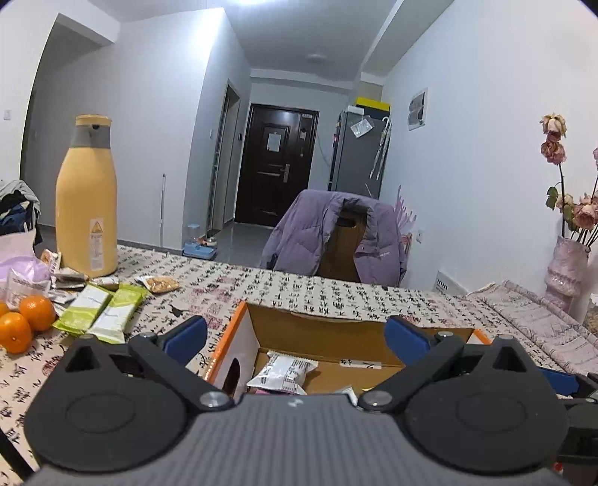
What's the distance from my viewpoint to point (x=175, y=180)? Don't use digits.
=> eight feet
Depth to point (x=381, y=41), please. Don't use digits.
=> seven feet
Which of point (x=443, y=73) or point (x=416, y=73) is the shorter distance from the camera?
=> point (x=443, y=73)
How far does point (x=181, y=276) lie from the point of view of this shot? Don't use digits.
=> two feet
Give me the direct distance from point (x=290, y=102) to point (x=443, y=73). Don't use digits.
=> eleven feet
